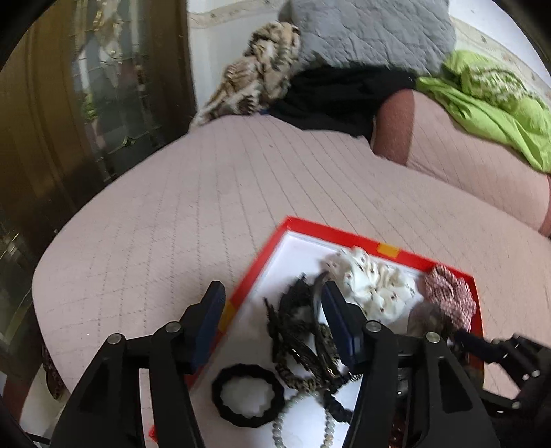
The depth offset of point column 301, row 247 relative to point column 355, row 285 is 3.2in.
Relative to the camera, point column 403, row 154 sits at a depth of 17.9in.
The nearer to the camera, of point column 299, row 213 and point column 298, row 264, is point column 298, row 264.
